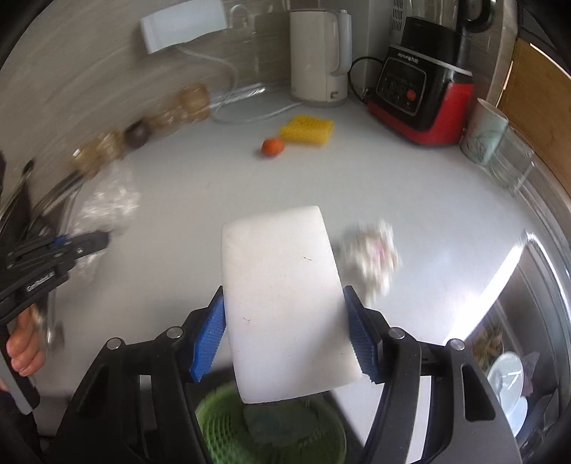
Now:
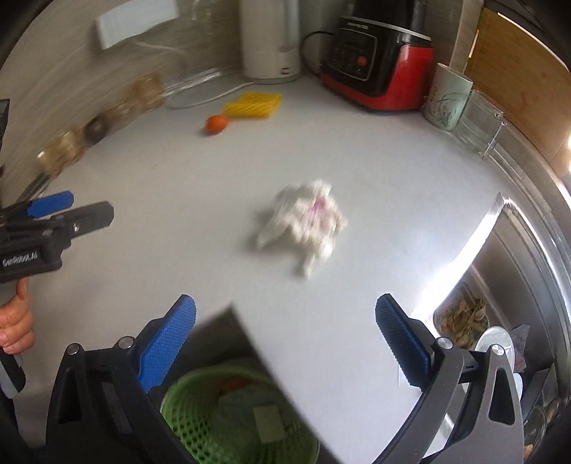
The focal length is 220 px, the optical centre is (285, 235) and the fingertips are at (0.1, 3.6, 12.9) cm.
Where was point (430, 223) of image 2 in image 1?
[465, 260]
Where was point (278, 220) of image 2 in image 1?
[347, 257]
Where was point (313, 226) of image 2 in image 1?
[375, 264]
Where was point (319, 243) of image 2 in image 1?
[380, 279]
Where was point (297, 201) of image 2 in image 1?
[366, 242]
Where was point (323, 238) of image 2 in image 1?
[383, 275]
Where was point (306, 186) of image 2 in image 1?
[372, 228]
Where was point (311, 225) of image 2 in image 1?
[374, 263]
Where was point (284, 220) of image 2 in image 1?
[353, 258]
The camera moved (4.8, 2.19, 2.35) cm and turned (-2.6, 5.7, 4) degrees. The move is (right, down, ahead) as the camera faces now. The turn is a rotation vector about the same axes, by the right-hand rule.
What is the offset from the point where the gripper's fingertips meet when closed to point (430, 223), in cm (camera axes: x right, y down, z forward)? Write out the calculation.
Match in image 1: (465, 260)
Lens distortion: too large to triangulate
Estimated depth ≈ 22.6 cm
Right of the camera ≈ 17.7 cm
Down from the camera ≈ -1.4 cm
From the fingertips = (right, down, depth) − fingertips = (17.7, -1.4, 22.6) − (0.1, 3.6, 12.9) = (17.6, -5.0, 9.7) cm
Would the fingertips close on that exact spot? no
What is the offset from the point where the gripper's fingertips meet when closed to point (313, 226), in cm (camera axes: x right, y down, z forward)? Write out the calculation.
Match in image 1: (375, 264)
Lens distortion: too large to triangulate
Estimated depth ≈ 19.5 cm
Right of the camera = (x − centre x) × depth ÷ focal length = (313 − 285) × 19.5 ÷ 220 = 2.5 cm
Down from the camera = (y − centre y) × depth ÷ focal length = (226 − 235) × 19.5 ÷ 220 = -0.8 cm
From the fingertips = (right, down, depth) − fingertips = (2.5, -0.8, 19.5) − (0.1, 3.6, 12.9) = (2.4, -4.4, 6.6) cm
Would the fingertips close on that exact spot? no
